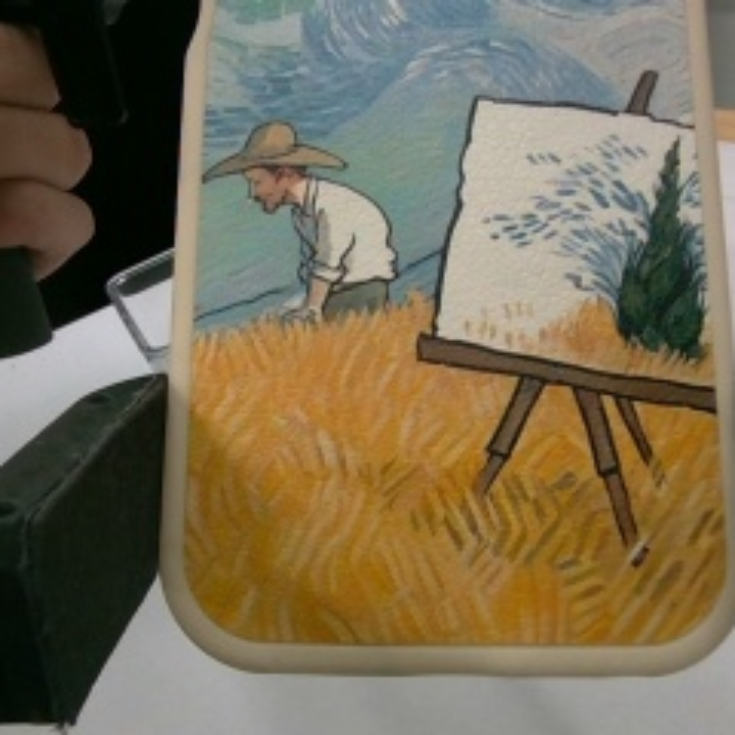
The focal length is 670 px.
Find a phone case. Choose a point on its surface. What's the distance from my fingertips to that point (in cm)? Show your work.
Where the fingertips would meet: at (443, 406), depth ≈ 11.2 cm
Phone case: at (451, 445), depth ≈ 8.3 cm
Ahead = object depth − fingertip depth = 8.3 − 11.2 = -2.9 cm
Right of the fingertips ≈ -0.1 cm
Down from the fingertips ≈ 0.3 cm
Distance = √(ahead² + right² + down²) = √((-2.9)² + (-0.1)² + 0.3²) = 2.9 cm
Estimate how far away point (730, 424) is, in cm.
8.4
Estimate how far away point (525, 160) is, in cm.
8.7
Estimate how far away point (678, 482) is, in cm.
8.3
